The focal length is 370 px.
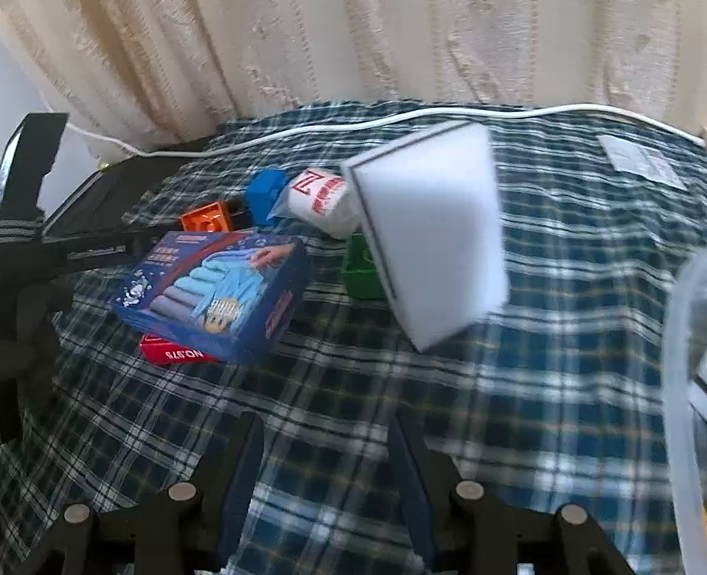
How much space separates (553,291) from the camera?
17.2cm

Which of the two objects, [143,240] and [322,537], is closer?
[322,537]

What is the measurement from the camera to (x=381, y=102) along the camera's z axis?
15.85 inches

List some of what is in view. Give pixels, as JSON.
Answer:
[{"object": "clear bowl", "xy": [679, 445]}]

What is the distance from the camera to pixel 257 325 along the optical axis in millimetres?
147

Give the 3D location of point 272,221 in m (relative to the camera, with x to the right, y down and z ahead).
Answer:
(-0.059, -0.049, 0.263)

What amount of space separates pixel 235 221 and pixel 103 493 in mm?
208

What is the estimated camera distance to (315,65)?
0.381m

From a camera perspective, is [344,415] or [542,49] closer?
[344,415]

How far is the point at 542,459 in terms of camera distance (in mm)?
117

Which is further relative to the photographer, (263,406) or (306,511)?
(263,406)

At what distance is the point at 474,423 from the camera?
135 mm

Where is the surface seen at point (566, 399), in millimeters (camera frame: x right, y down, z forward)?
(91, 44, 131)

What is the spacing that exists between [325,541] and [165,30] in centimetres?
53.7

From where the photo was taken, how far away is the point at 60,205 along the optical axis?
1.811 ft

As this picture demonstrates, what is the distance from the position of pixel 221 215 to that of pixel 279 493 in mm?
188

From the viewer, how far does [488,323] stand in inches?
6.58
